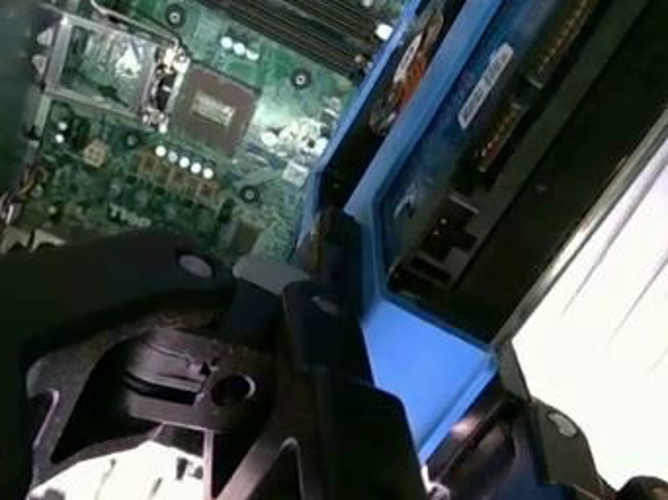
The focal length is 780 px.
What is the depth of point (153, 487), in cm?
58.5
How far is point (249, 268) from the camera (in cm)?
12.3
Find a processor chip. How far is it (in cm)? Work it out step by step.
Pixel: (215, 106)
Endpoints: (180, 94), (246, 124)
Size in pixels = sqrt((246 - 180)^2 + (124 - 94)^2) = 72 px
Physical size ≈ 4.0 cm
Depth = focal length * physical size / size in pixels = 780 * 4.0 / 72 = 43.3 cm
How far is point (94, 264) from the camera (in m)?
0.096
